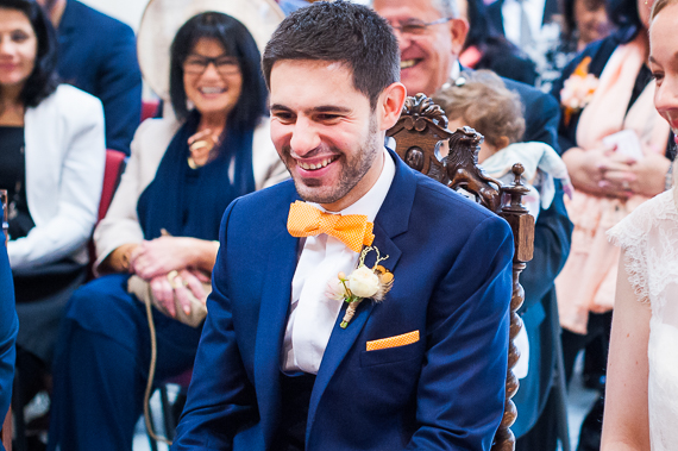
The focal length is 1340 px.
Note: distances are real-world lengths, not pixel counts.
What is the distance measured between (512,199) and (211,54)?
1.48 metres

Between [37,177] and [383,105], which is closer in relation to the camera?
[383,105]

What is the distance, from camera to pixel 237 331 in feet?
7.05

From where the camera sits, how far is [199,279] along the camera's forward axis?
3.38 metres

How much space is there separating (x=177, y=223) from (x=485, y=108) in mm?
911

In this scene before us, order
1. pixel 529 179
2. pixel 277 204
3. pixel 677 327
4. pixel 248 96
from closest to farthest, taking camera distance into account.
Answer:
1. pixel 677 327
2. pixel 277 204
3. pixel 529 179
4. pixel 248 96

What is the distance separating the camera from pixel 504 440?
2211mm

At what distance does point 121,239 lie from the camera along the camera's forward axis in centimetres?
357

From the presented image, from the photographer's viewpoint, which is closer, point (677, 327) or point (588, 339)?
point (677, 327)

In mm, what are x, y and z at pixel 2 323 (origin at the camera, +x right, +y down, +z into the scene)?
(-590, 172, 2429)

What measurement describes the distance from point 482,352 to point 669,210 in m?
0.36

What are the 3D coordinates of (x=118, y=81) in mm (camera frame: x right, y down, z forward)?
(-753, -494, 4700)

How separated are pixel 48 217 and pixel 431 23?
121 cm

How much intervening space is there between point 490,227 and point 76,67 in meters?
2.83

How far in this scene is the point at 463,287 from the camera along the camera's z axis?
205 cm

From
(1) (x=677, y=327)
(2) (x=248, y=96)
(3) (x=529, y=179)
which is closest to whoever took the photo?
(1) (x=677, y=327)

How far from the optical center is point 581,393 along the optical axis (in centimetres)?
466

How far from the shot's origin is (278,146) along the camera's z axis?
209 centimetres

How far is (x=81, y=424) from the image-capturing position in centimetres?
326

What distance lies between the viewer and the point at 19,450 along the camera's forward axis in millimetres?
3330

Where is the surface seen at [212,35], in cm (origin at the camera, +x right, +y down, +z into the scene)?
(-33, -50, 357)

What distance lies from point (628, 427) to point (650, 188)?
1.87 metres
